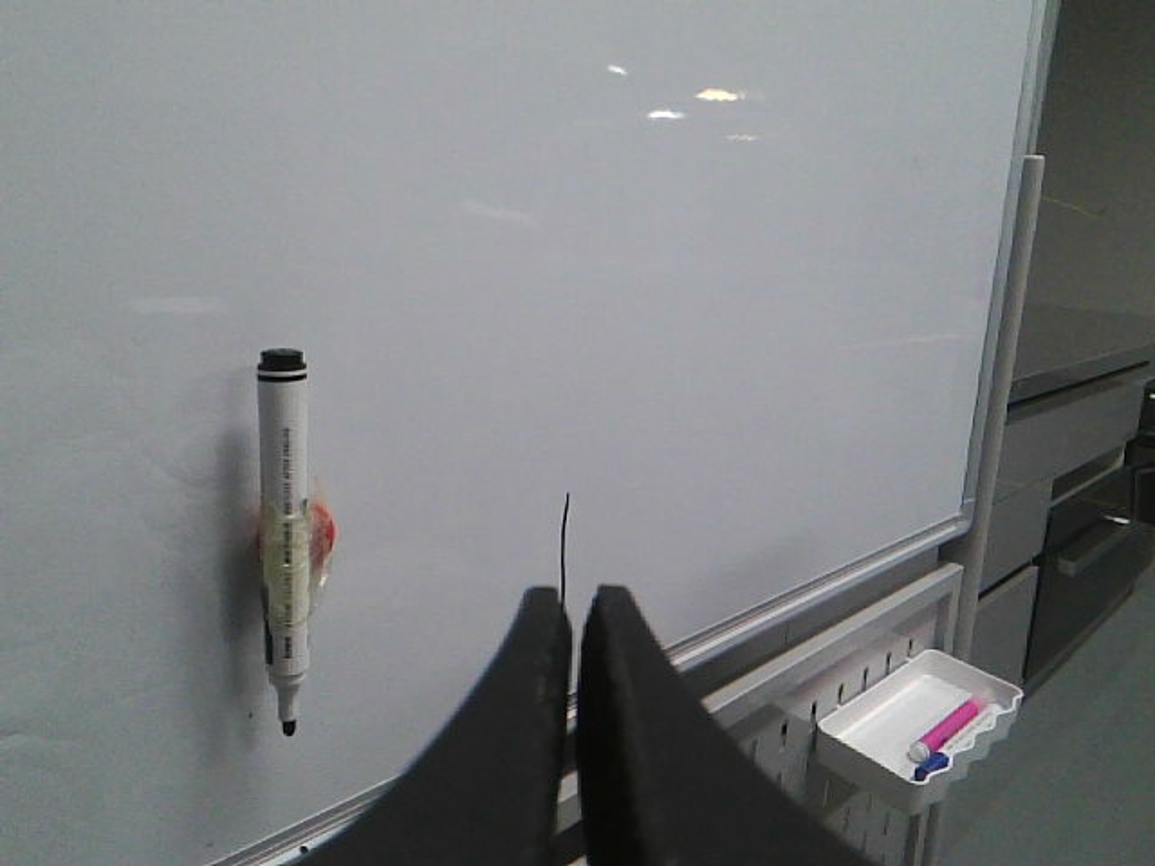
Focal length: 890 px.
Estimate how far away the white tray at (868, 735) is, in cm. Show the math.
Actual size ≈ 9.3 cm
Opposite edges: (879, 684), (967, 772)
Apparent size = √((967 - 879)² + (772 - 684)²) = 124 px
Depth = focal length · actual size / apparent size = 890 · 9.3 / 124 = 66.8 cm
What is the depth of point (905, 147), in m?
0.60
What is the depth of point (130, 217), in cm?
27.0
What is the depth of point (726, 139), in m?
0.46
